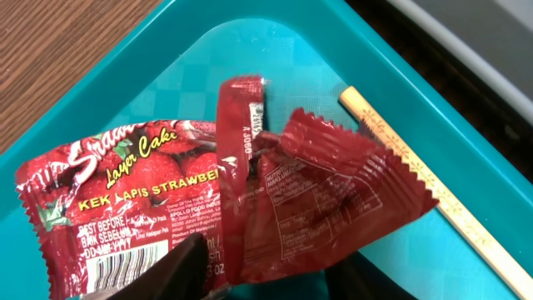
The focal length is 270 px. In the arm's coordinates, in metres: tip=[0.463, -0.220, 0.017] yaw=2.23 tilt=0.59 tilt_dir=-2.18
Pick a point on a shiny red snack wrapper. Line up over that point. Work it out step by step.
Shiny red snack wrapper: at (275, 183)
Going straight down, the gripper lands at: (264, 246)
Gap right in the image ≈ 0.006 m
Gap up in the image ≈ 0.022 m
Image right, in the arm's axes = (cos(yaw), sin(yaw)) = (cos(2.23), sin(2.23)) = (-0.612, 0.790)
Image up, in the arm's axes = (-sin(yaw), cos(yaw)) = (-0.790, -0.612)
Move = gap right × image right + gap up × image up = 0.006 × (-0.612, 0.790) + 0.022 × (-0.790, -0.612) = (-0.021, -0.009) m
New position = tip + move = (0.463, -0.220) + (-0.021, -0.009) = (0.442, -0.229) m
Length of the move = √((-0.021)² + (-0.009)²) = 0.023 m
Already lined up (within 0.02 m)? 0.023 ≥ 0.02, so no
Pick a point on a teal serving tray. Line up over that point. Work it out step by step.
Teal serving tray: at (349, 75)
Going straight down, the gripper lands at: (264, 246)
Gap right in the image ≈ 0.031 m
Gap up in the image ≈ 0.065 m
Image right, in the arm's axes = (cos(yaw), sin(yaw)) = (cos(2.23), sin(2.23)) = (-0.612, 0.790)
Image up, in the arm's axes = (-sin(yaw), cos(yaw)) = (-0.790, -0.612)
Move = gap right × image right + gap up × image up = 0.031 × (-0.612, 0.790) + 0.065 × (-0.790, -0.612) = (-0.070, -0.015) m
New position = tip + move = (0.463, -0.220) + (-0.070, -0.015) = (0.393, -0.235) m
Length of the move = √((-0.070)² + (-0.015)²) = 0.072 m
Already lined up (within 0.02 m)? 0.072 ≥ 0.02, so no
